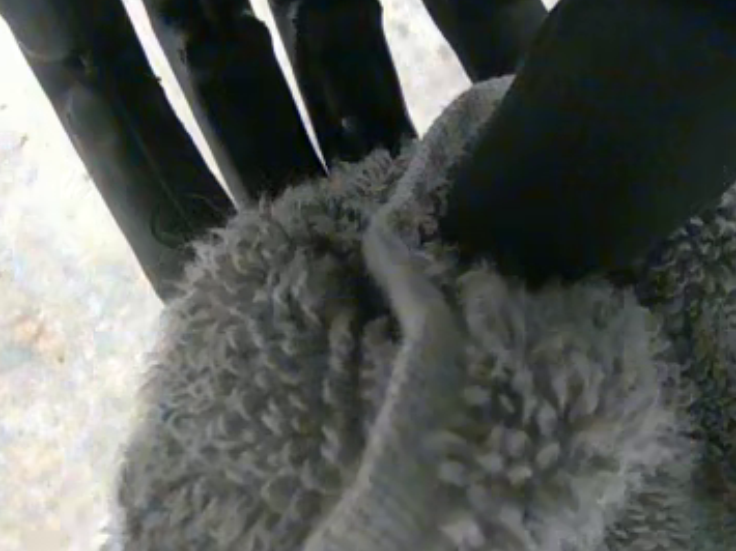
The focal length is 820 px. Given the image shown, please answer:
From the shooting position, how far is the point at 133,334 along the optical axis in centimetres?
70.7

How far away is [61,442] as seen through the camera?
68.5 centimetres

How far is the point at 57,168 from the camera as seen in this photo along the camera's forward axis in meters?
0.716

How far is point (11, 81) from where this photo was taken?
2.359 feet

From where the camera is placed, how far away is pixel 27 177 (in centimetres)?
71.1
